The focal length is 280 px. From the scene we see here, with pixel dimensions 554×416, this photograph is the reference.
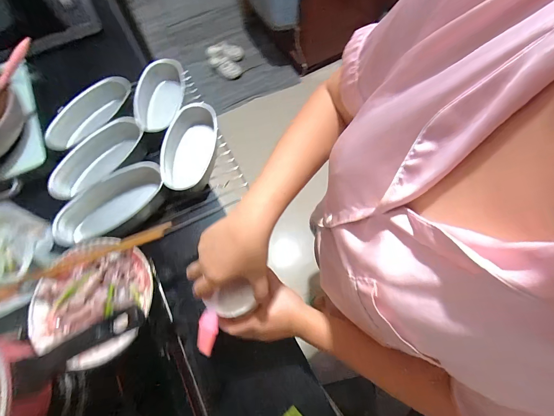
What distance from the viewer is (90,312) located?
0.415 metres

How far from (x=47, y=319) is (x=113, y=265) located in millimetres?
121

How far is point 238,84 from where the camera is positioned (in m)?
1.859

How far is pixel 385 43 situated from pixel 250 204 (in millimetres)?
218

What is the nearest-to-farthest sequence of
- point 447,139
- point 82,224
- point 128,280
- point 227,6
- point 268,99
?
point 447,139
point 128,280
point 82,224
point 268,99
point 227,6

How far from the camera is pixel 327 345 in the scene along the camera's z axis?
40.0 cm

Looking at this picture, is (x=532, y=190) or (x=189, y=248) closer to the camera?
(x=532, y=190)

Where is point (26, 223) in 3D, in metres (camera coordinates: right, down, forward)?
(-0.521, 0.033, 0.573)

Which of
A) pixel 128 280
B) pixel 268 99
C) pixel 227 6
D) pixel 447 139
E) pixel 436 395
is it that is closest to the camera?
pixel 447 139

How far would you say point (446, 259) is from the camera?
0.192 metres

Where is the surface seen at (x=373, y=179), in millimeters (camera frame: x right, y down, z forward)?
(88, -26, 253)

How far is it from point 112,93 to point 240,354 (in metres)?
0.673

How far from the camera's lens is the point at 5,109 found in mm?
595

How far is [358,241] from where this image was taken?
10.39 inches

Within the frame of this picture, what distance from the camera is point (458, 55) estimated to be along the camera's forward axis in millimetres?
197

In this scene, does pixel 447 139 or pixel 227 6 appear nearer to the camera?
pixel 447 139

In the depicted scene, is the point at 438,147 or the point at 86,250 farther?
the point at 86,250

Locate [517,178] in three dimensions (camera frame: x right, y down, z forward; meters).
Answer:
(0.144, -0.018, 0.165)

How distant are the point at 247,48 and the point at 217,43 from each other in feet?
0.751

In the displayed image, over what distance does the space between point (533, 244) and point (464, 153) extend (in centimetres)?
6.9

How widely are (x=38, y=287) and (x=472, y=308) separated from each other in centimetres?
56.1

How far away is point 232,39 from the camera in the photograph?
2.001 metres

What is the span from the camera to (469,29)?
0.617ft
